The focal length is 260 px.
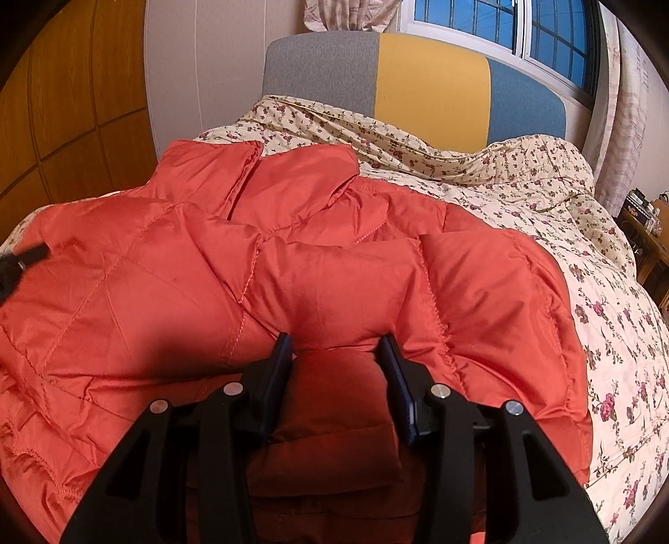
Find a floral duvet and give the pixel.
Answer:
(606, 314)

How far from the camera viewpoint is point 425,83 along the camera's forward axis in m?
0.60

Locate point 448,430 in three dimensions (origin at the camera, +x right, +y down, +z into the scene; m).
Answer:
(0.031, 0.039, 0.056)

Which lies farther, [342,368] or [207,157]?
[207,157]

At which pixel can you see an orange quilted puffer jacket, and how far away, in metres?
(334, 272), 0.125 metres

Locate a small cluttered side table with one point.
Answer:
(647,234)

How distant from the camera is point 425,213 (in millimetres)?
188

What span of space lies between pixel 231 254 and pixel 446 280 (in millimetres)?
116

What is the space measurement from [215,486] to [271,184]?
0.19 m

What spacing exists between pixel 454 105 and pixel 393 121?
221 millimetres

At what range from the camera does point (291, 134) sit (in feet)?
2.39

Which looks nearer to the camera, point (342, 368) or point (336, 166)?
point (342, 368)

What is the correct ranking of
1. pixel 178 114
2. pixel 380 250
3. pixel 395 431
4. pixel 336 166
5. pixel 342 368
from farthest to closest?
pixel 178 114 > pixel 336 166 > pixel 380 250 > pixel 342 368 > pixel 395 431

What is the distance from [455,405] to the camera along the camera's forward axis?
0.07 m

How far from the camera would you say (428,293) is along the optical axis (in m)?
0.13

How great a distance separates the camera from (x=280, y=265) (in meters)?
0.13

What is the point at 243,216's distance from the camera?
17.2cm

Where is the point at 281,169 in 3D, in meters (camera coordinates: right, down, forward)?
(-0.043, -0.094, 0.200)

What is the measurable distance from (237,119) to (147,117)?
68.6cm

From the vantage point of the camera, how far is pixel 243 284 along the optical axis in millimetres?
127
